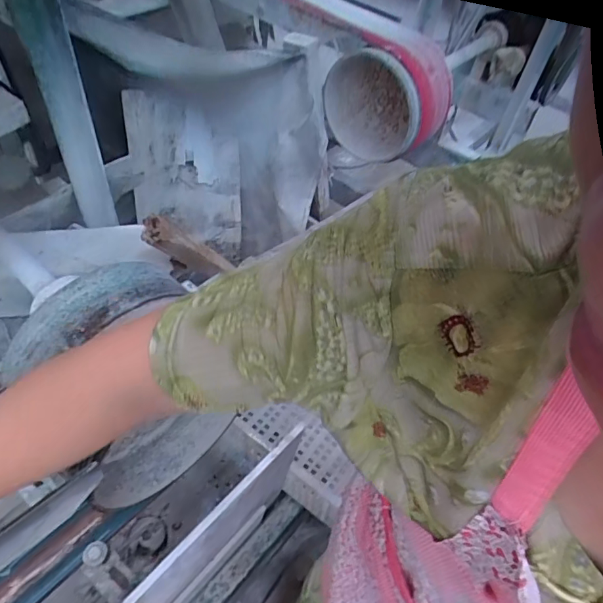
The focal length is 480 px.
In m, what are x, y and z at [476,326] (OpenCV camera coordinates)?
(0.075, 0.011, 0.208)

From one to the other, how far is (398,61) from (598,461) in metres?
1.109

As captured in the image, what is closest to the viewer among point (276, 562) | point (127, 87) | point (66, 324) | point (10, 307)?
point (66, 324)

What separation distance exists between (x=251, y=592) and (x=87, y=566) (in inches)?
19.25

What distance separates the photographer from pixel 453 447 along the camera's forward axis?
265mm

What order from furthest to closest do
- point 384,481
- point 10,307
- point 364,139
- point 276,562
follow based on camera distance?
point 364,139 → point 276,562 → point 10,307 → point 384,481

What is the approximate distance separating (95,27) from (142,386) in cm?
96.3

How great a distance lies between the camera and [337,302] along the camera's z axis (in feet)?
0.761

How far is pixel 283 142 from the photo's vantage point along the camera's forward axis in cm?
123.3

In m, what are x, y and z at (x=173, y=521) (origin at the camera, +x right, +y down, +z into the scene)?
(-0.296, 0.511, 1.117)

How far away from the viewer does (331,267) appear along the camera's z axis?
232 millimetres

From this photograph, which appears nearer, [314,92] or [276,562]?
[276,562]

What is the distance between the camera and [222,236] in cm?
147.7

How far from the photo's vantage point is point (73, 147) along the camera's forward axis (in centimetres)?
85.2

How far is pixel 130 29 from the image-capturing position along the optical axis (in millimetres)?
1027

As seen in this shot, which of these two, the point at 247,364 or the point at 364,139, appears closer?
the point at 247,364

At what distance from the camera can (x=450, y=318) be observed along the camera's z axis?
8.53 inches

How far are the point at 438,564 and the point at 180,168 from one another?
3.930ft

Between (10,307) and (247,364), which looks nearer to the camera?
(247,364)

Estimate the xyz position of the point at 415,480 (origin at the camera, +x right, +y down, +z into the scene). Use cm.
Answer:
(7.1, 11.1, 29.9)

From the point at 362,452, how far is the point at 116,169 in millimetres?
891

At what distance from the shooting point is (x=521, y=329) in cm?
20.6

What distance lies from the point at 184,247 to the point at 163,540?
0.682 metres
